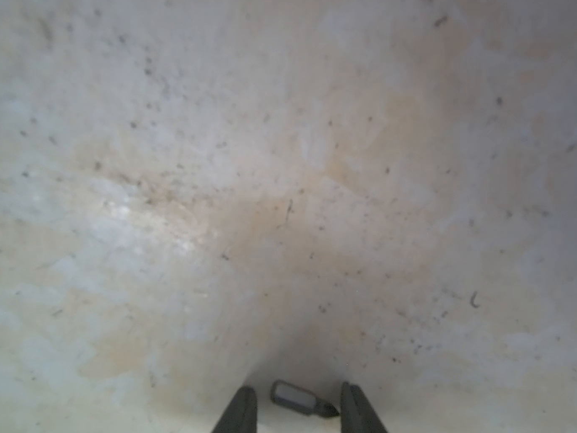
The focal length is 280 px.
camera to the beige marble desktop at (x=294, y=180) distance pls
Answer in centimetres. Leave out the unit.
7.0

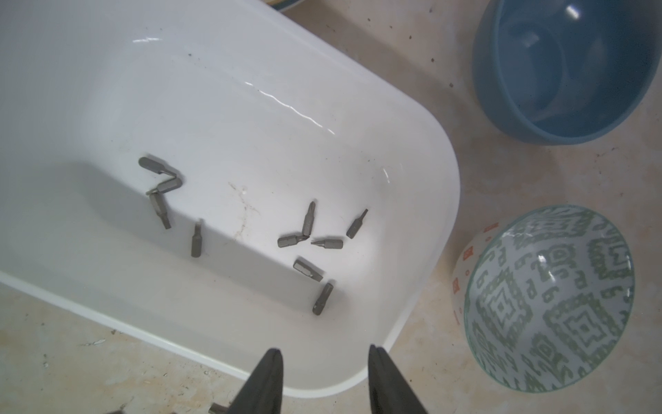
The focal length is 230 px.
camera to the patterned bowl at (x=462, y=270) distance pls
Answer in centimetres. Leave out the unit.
15.5

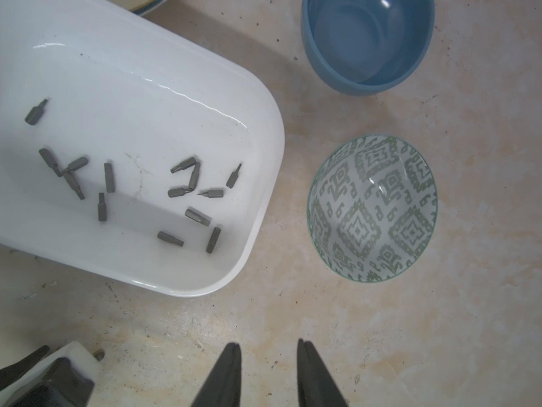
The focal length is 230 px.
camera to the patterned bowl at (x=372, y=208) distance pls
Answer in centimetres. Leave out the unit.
24.0

